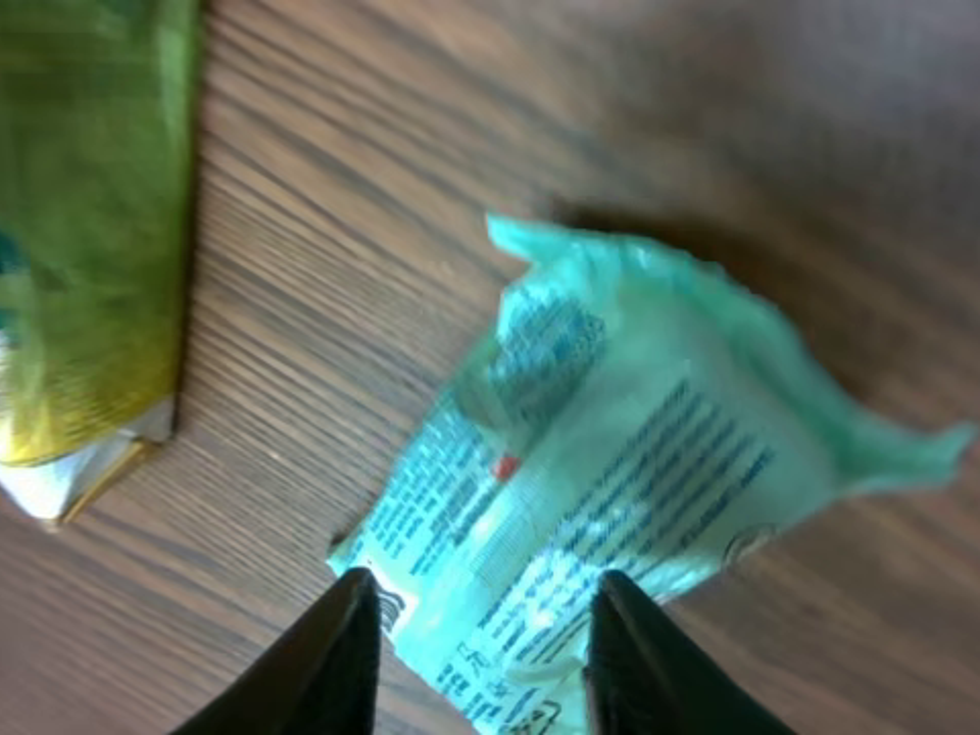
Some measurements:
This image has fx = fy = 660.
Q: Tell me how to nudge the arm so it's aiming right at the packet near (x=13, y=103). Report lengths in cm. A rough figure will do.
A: Left by 8 centimeters; up by 7 centimeters.
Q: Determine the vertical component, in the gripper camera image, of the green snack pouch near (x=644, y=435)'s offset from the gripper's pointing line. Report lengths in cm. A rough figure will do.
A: Up by 2 centimeters.
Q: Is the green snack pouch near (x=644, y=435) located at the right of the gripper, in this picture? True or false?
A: True.
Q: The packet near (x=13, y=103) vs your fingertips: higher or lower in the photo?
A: Higher.
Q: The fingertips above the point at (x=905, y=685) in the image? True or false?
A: True.
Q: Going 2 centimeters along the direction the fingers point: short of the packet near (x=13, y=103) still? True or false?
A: True.
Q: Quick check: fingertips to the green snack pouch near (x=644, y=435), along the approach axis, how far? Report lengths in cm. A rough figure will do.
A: Approximately 2 centimeters.
